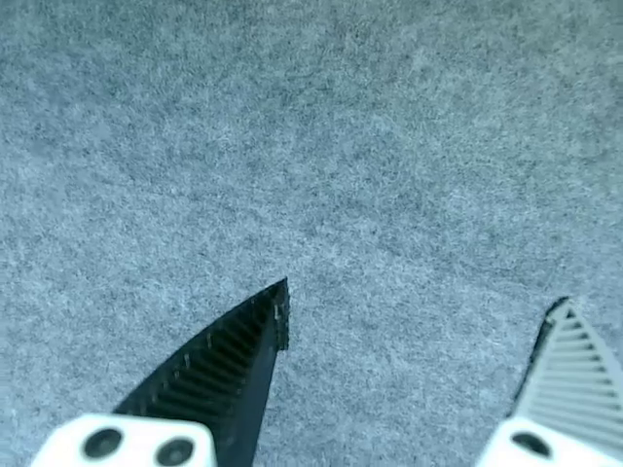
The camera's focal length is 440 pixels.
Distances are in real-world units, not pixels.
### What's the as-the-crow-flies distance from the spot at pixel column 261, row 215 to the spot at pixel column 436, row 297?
~8.5 cm.

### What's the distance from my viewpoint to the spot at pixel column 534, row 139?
~17.6 cm.

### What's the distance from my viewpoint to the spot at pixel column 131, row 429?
~7.3 cm.

